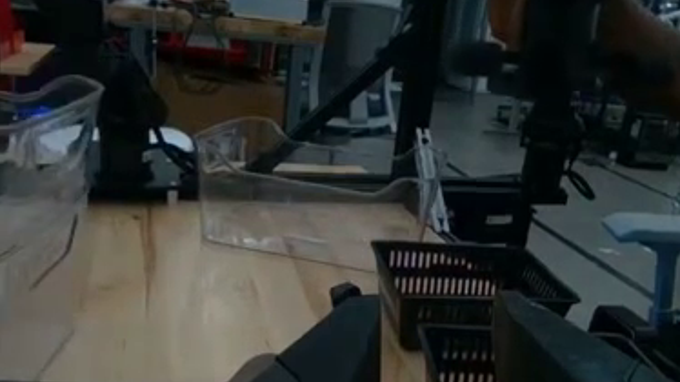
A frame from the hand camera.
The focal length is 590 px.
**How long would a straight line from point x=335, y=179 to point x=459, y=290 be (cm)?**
approx. 31.8 centimetres

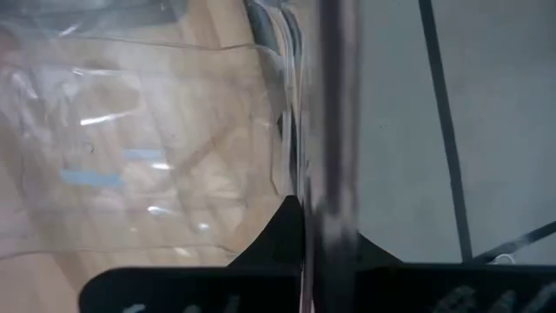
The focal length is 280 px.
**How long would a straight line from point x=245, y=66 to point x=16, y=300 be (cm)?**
approx. 35.3 centimetres

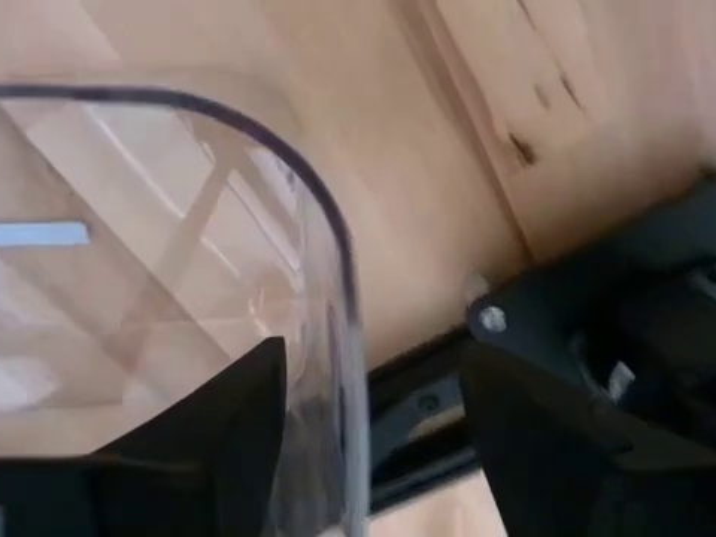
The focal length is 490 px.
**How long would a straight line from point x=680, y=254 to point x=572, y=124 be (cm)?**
approx. 6.3 centimetres

